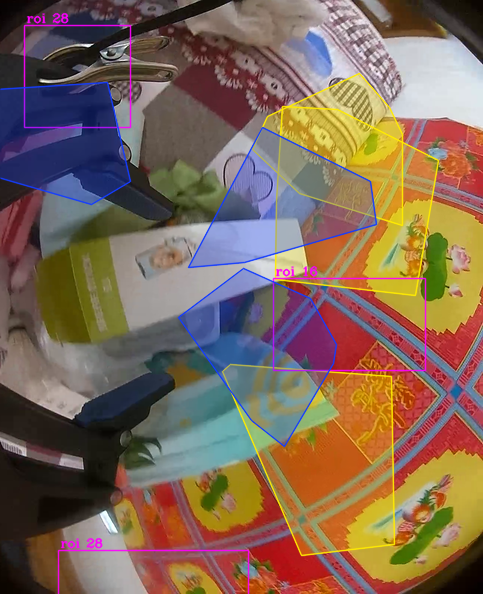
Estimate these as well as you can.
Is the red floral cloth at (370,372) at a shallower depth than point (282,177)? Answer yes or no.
Yes
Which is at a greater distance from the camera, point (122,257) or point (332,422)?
Point (332,422)
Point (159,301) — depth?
About 12.2 cm
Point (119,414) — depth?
About 6.8 cm
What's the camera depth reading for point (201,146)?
About 16.6 cm
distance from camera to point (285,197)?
About 22.1 cm
